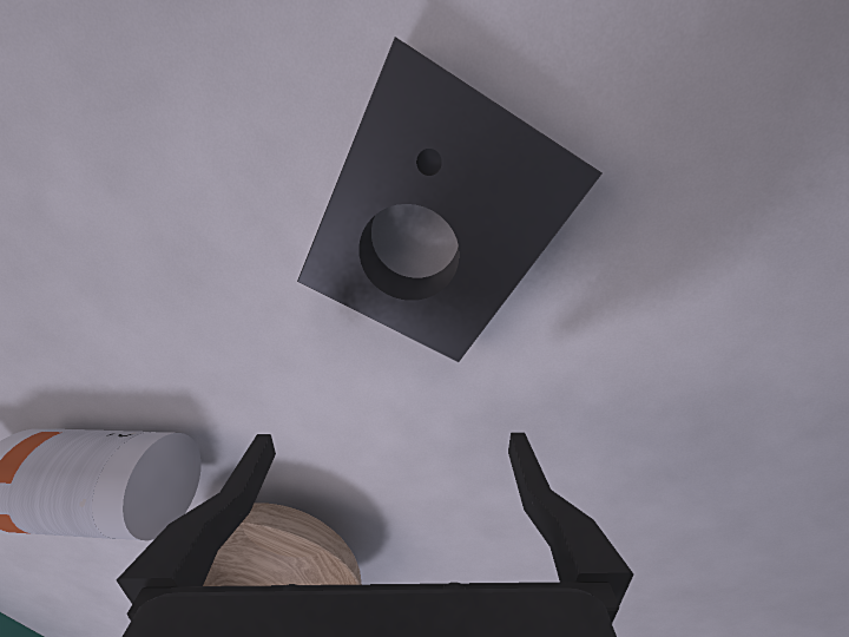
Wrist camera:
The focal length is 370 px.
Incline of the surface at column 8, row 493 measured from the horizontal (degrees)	39
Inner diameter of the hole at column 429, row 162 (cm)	0.7
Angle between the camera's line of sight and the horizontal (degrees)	60
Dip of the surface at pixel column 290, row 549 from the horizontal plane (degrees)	0
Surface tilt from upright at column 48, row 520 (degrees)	80
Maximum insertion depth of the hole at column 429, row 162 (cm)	0.5
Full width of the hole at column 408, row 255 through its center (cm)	3.3
